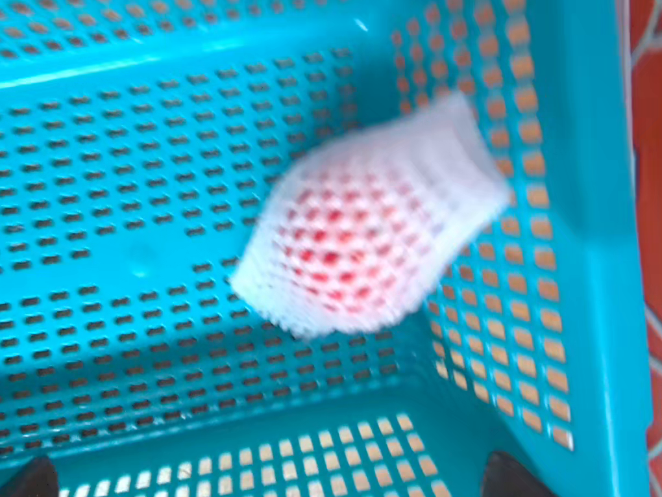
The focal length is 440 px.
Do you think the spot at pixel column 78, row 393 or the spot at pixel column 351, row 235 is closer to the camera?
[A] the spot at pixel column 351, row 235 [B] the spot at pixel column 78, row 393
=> A
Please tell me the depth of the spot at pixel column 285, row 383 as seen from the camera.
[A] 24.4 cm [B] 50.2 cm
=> A
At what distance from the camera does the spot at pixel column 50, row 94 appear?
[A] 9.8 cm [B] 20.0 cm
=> B
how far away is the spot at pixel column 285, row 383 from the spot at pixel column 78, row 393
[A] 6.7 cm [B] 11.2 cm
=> B
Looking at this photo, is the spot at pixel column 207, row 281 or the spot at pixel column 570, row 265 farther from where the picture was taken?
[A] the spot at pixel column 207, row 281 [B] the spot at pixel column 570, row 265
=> A
